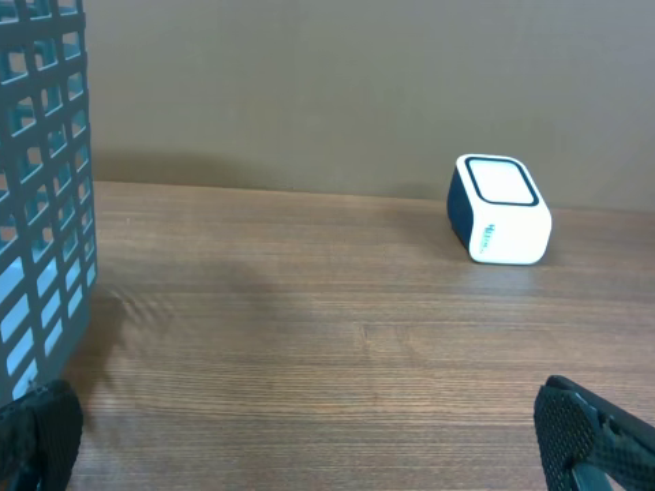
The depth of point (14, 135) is 20 cm.
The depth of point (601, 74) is 58 cm.
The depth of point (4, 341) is 21 cm.
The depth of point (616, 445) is 7 cm.
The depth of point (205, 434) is 28 cm.
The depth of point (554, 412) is 9 cm.
